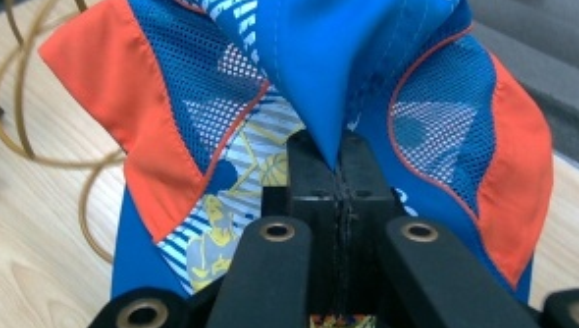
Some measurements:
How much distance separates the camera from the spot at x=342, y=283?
8.6 cm
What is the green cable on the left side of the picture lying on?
The cable is tan, on a wood-grain surface.
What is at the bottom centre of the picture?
The black gripper jaws.
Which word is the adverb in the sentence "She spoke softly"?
The word "softly".
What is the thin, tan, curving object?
It appears to be a cable or cord.
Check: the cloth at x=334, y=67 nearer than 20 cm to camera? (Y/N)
Y
